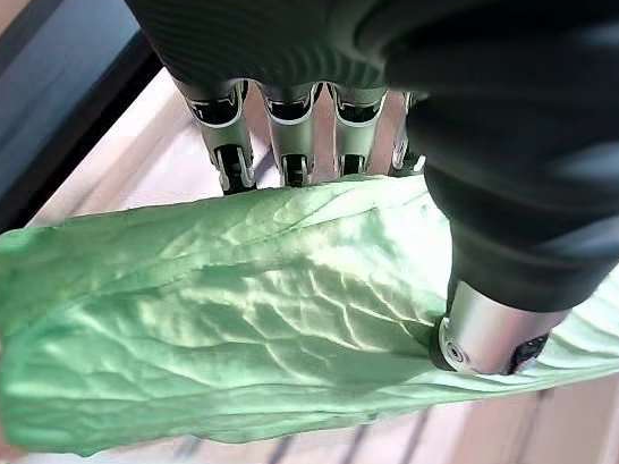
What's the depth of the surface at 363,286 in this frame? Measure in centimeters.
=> Somewhere near 10.9 centimeters.
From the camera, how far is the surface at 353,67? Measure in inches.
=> It's about 2.9 inches away.
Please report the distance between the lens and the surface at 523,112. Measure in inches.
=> Close to 1.9 inches.
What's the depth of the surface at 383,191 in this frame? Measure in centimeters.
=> 12.2 centimeters.
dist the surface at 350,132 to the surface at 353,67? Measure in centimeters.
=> About 6.4 centimeters apart.
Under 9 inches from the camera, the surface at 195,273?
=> Yep
